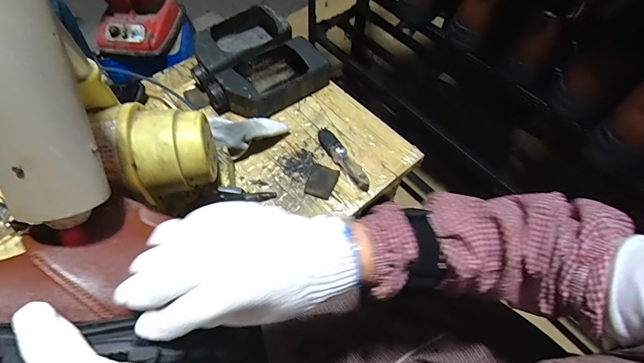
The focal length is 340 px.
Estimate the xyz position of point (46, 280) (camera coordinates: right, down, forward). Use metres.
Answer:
(-0.204, 0.074, 0.251)

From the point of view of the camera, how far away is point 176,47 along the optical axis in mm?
984

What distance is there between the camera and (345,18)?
1092mm

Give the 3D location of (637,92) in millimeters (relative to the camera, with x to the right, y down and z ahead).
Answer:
(444, -125, 477)

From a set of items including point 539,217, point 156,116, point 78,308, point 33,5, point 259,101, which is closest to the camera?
point 33,5

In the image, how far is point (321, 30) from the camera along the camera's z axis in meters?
1.048

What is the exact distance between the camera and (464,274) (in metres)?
0.268

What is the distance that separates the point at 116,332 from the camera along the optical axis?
256 millimetres

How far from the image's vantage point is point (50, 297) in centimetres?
24.7

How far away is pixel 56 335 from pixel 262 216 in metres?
0.155

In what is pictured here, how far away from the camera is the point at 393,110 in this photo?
1.236m

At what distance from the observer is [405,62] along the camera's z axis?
1.164m

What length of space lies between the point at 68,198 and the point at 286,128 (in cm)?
41.4

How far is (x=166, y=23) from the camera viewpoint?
3.117 feet

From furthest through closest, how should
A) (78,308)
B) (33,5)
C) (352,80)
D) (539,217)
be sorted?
(352,80)
(539,217)
(78,308)
(33,5)

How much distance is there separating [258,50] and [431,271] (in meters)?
0.568

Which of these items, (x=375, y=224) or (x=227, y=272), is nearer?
(x=227, y=272)

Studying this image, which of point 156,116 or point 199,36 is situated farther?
point 199,36

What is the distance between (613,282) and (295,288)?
0.226 metres

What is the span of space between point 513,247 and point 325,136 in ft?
1.320

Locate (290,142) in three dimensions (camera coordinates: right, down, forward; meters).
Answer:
(-0.059, -0.074, 0.633)

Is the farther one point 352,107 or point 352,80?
point 352,80

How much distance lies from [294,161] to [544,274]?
417 mm
